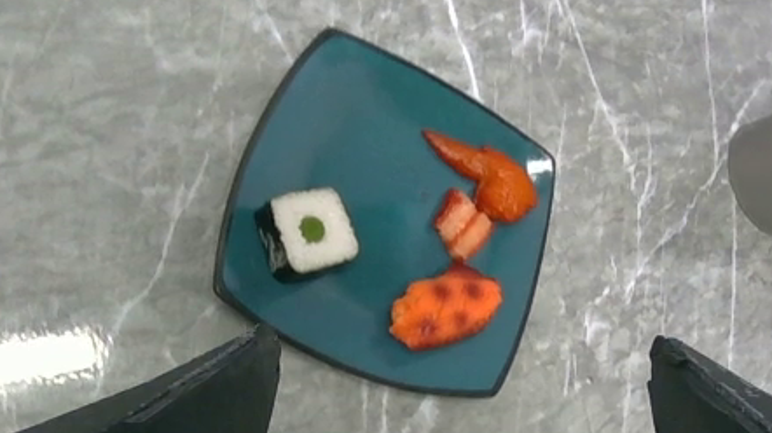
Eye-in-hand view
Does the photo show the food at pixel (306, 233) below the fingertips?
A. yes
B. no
B. no
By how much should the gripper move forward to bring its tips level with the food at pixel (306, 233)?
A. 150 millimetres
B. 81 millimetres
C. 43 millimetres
A. 150 millimetres
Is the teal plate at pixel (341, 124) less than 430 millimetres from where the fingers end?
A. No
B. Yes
B. Yes
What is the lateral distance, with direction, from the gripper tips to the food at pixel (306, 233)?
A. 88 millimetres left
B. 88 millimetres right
A. 88 millimetres left
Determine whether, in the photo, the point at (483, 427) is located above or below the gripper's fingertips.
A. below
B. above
A. below
